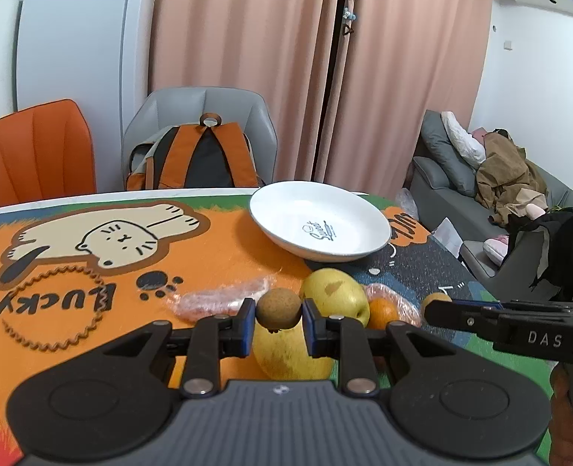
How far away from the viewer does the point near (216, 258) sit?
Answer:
33.0 centimetres.
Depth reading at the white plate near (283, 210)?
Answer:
42.4 centimetres or so.
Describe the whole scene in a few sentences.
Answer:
A table with a colourful patterned covering holds a white bowl, several round fruit-like items and some crumpled, shiny wrapped objects, with a black gripper in the foreground. Behind the table are an orange seat and a grey chair with an orange and black bag on it. Brown curtains hang at the back, and a dark grey sofa with clothes piled on it stands to the right.
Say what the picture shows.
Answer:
The picture shows a black gripper over a brightly patterned table with fruit-like items and a white bowl, in a room with chairs, curtains and a sofa.
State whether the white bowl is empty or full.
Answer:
The white bowl is empty.
